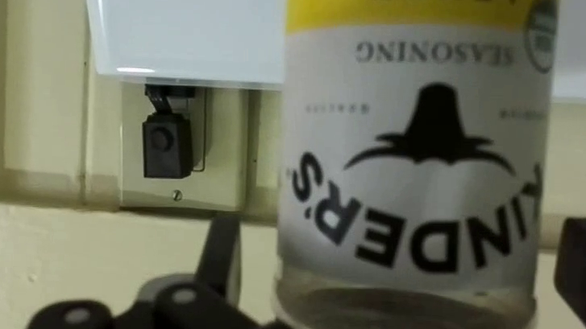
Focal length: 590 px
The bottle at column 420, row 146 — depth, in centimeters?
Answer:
I'd say 12.3 cm.
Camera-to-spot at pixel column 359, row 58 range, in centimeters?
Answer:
About 12.6 cm.
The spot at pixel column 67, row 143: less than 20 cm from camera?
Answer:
No.
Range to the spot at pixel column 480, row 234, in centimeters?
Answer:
Its depth is about 12.4 cm.
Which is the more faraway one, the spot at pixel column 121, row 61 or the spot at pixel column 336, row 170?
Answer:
I'd go with the spot at pixel column 121, row 61.
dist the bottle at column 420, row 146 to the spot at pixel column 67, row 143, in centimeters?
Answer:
My estimate is 28.9 cm.
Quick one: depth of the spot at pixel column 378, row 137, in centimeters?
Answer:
Around 12.5 cm.
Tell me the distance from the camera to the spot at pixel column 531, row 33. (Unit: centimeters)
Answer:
The spot at pixel column 531, row 33 sits about 12.7 cm away.
